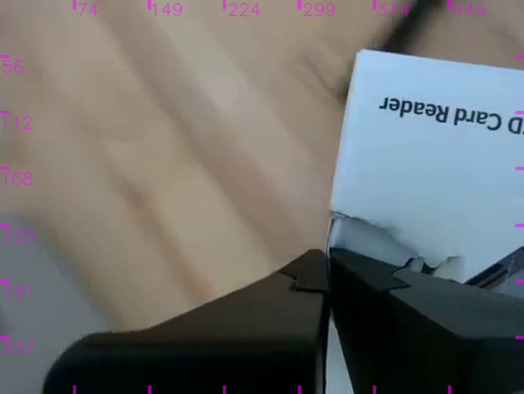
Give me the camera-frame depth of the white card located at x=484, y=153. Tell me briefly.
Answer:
Approximately 0.089 m.
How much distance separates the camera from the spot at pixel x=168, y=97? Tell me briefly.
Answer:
About 0.197 m.
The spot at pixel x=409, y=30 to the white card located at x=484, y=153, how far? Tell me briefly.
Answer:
Looks like 0.086 m.
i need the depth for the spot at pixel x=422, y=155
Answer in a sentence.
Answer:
It's 0.093 m away.
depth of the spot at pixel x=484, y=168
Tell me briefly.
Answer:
About 0.089 m.
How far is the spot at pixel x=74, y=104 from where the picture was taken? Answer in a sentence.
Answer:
It's about 0.222 m away.
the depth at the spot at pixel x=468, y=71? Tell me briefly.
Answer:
Somewhere near 0.090 m.
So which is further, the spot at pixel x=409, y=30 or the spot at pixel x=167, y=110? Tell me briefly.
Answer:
The spot at pixel x=167, y=110.
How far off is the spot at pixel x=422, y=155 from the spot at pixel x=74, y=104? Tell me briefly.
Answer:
~0.207 m
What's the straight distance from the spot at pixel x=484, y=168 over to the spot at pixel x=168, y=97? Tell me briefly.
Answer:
Roughly 0.160 m.
